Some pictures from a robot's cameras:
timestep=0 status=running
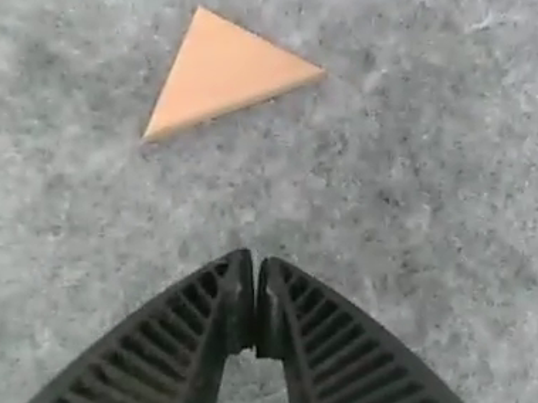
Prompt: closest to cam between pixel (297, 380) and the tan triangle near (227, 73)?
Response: Pixel (297, 380)

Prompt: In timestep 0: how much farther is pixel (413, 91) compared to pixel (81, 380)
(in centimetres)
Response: 7.7 cm

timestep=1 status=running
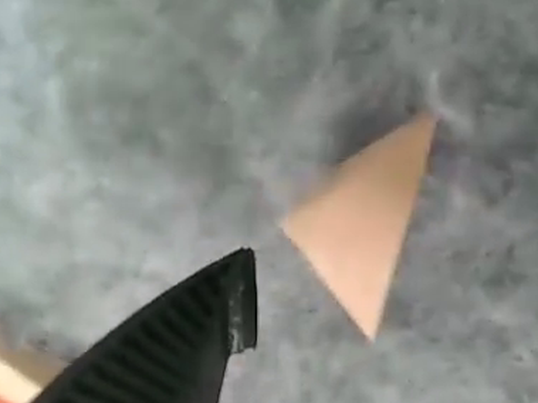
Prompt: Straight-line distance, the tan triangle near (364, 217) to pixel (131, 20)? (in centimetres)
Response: 6.0 cm

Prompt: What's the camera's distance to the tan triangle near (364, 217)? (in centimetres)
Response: 12.7 cm

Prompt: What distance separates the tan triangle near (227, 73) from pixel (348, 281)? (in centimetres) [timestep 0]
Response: 5.9 cm

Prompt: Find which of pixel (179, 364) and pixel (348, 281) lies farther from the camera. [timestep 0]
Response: Pixel (348, 281)

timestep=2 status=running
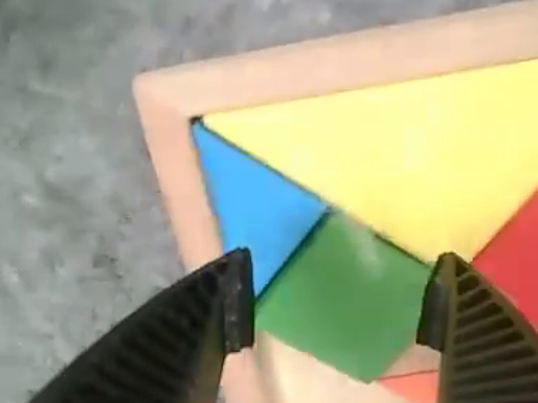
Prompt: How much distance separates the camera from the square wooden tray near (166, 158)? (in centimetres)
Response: 13.9 cm

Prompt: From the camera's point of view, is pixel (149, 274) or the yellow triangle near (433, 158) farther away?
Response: Pixel (149, 274)

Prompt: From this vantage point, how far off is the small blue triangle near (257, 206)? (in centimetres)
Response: 14.4 cm

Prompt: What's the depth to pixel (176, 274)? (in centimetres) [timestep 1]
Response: 14.4 cm

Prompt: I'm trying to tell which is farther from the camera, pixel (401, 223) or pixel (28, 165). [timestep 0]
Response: Pixel (401, 223)

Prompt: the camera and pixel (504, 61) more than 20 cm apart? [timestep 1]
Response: No

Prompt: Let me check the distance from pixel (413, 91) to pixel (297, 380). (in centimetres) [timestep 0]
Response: 9.6 cm

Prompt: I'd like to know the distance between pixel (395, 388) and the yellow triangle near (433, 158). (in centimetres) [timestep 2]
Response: 6.5 cm

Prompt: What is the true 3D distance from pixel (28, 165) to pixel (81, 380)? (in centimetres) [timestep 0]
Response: 6.3 cm

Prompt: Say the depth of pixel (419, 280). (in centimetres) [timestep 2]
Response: 15.1 cm

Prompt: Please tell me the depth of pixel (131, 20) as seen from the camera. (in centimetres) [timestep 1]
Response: 12.6 cm

